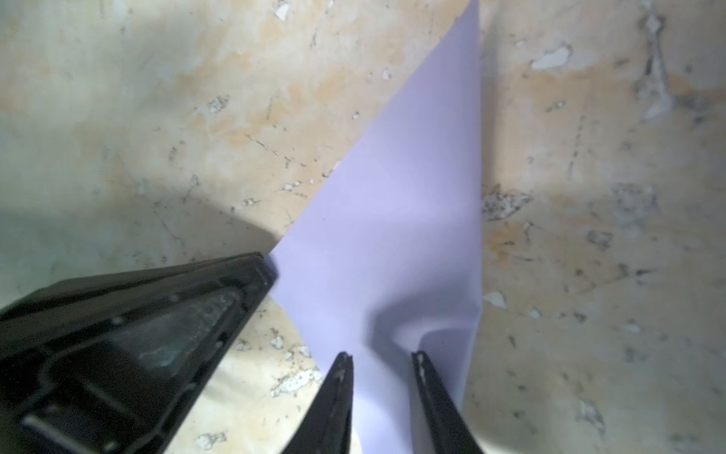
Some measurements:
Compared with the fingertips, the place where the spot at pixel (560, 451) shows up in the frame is lower.
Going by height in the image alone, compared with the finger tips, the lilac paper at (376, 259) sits higher.
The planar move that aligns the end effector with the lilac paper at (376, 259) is 0.0 cm to the right and 2.8 cm up.
